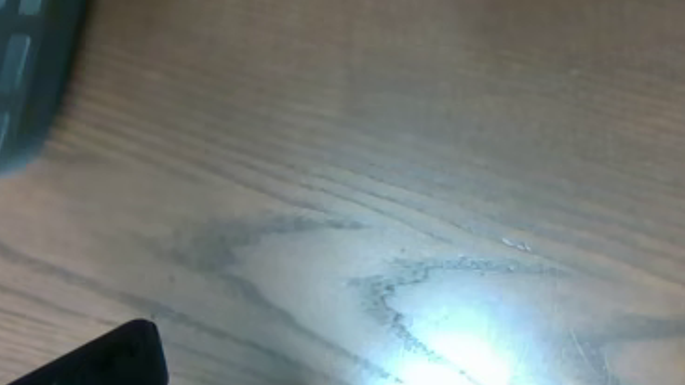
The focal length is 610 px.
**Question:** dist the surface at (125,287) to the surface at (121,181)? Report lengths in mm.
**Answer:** About 57 millimeters.

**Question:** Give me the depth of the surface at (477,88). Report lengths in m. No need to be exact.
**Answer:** About 0.29 meters.

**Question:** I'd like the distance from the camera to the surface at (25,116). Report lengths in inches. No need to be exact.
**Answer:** About 12 inches.

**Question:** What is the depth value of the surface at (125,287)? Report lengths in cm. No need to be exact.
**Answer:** About 35 centimeters.

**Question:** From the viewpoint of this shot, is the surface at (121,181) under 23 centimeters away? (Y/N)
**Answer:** N.

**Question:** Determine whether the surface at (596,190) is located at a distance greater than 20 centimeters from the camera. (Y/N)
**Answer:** Y.

